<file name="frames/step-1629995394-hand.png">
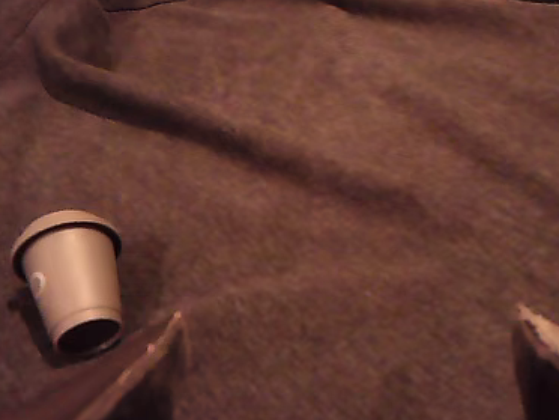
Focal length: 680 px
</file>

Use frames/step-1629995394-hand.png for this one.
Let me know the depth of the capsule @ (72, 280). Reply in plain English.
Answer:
The camera depth at the capsule @ (72, 280) is 224 mm.
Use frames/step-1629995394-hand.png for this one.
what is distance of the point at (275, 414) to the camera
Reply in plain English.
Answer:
Seen from the camera, the point at (275, 414) lies at a depth of 213 mm.
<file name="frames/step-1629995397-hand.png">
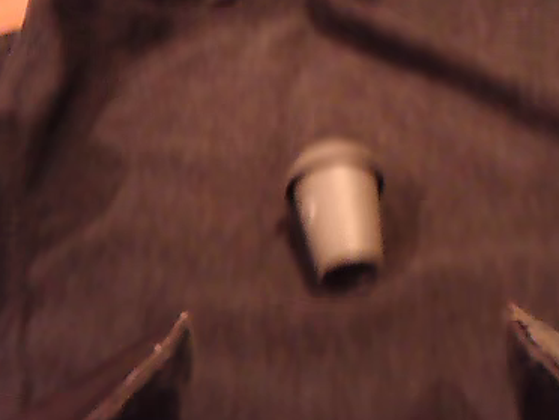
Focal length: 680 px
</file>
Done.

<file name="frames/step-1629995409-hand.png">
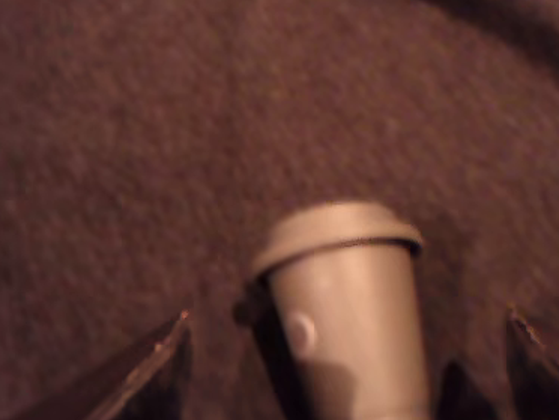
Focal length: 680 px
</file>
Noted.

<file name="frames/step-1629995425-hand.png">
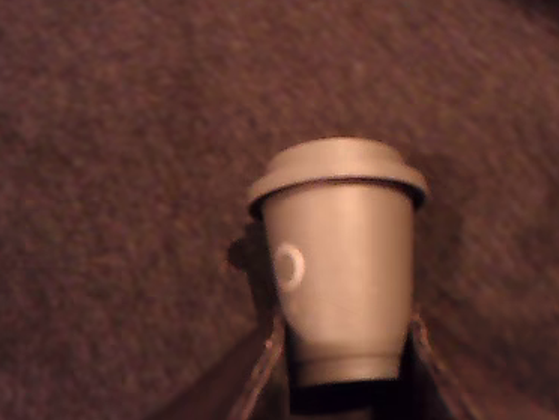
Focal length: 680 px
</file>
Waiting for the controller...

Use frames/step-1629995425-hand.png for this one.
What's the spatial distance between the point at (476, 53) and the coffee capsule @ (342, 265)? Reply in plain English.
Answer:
Going straight from the point at (476, 53) to the coffee capsule @ (342, 265) covers 84 mm.
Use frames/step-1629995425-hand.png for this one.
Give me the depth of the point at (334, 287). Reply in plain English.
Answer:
The point at (334, 287) appears at a camera distance of 118 mm.
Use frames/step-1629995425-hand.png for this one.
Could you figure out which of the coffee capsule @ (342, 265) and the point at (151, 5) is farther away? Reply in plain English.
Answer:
As for the coffee capsule @ (342, 265) and the point at (151, 5), the farther away is the point at (151, 5).
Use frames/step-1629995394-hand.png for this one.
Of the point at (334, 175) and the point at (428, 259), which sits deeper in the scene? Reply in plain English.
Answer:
Depth comparison of the point at (334, 175) and the point at (428, 259): the farther is the point at (334, 175).
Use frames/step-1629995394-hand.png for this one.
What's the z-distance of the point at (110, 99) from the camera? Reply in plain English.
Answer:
The range from the camera to the point at (110, 99) is 345 mm.
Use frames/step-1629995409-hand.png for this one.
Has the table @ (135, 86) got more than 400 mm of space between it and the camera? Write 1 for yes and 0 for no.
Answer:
0
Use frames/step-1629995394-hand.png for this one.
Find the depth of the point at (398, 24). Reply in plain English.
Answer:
Relative to the camera, the point at (398, 24) sits at a depth of 432 mm.
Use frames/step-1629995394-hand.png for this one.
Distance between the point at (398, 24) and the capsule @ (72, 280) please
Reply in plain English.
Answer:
The 3D distance between the point at (398, 24) and the capsule @ (72, 280) comes to 289 mm.
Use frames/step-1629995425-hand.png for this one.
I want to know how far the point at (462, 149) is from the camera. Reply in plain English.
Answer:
The range from the camera to the point at (462, 149) is 158 mm.
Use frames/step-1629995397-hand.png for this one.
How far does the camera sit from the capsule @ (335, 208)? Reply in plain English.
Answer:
The capsule @ (335, 208) lies at roughly 218 mm from the camera.
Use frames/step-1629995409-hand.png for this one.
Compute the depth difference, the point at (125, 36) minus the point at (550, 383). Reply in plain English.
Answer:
The distance from the camera to the point at (125, 36) minus the distance to the point at (550, 383) comes out to 87 mm.
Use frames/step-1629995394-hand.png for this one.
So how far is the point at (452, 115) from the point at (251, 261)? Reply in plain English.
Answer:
From the point at (452, 115) to the point at (251, 261) it is 144 mm.
